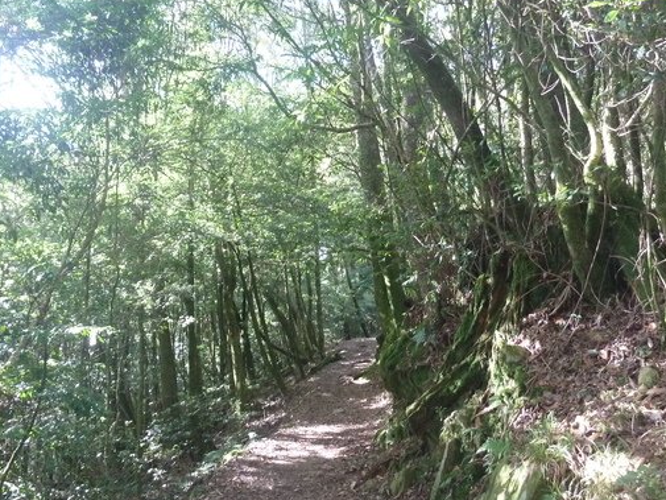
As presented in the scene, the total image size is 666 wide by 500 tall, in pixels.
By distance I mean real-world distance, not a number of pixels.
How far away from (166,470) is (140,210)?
527 cm

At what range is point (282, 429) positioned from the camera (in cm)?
1185

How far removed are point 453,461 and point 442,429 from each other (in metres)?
0.56

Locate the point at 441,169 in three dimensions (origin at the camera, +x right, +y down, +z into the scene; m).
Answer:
(1.44, -1.07, 7.95)

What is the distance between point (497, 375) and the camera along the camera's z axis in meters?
6.17

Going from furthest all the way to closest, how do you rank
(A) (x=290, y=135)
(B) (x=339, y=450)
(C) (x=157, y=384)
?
(C) (x=157, y=384) > (A) (x=290, y=135) > (B) (x=339, y=450)

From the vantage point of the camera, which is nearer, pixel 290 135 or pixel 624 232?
pixel 624 232

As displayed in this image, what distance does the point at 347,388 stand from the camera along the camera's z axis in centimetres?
1435

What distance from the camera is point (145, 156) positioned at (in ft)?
35.6

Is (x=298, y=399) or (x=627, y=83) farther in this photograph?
(x=298, y=399)

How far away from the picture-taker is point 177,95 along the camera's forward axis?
432 inches

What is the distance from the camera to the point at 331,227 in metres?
11.8

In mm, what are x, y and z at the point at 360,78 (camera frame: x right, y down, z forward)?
(451, -2785, 9718)

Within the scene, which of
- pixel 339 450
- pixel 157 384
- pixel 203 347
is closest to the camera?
pixel 339 450

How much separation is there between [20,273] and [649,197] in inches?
355

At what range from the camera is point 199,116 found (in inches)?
480

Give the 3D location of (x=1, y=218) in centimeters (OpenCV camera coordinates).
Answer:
(-905, -86, 1633)

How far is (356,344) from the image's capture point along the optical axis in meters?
21.6

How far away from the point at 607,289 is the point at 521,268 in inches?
42.3

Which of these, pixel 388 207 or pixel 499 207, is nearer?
pixel 499 207

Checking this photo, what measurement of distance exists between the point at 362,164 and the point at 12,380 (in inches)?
287

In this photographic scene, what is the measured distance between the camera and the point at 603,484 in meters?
3.75

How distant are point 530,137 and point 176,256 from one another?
333 inches
